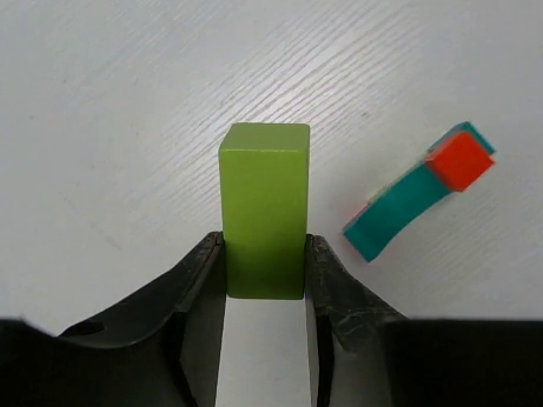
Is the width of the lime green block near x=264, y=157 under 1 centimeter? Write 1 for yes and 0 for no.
0
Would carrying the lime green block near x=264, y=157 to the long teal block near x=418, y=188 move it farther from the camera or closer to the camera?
farther
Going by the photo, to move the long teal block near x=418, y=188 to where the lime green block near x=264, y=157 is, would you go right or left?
left
